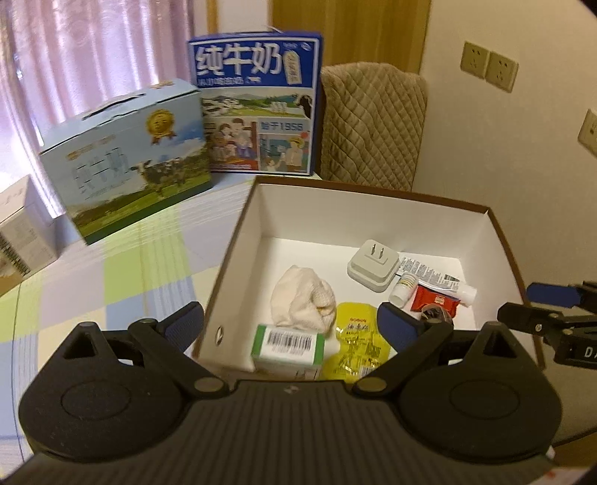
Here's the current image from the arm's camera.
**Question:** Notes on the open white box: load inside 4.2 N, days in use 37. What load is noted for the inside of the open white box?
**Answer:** The noted load inside the box is 4.2 N.

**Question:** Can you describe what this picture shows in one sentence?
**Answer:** A black gripper faces an open white box of small household items on a table with a checked cloth, with milk cartons, a chair and a wall behind it.

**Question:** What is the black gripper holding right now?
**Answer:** The gripper does not appear to be holding anything.

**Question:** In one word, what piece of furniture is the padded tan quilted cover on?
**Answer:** Chair

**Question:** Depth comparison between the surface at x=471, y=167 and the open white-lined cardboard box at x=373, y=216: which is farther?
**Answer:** the surface at x=471, y=167

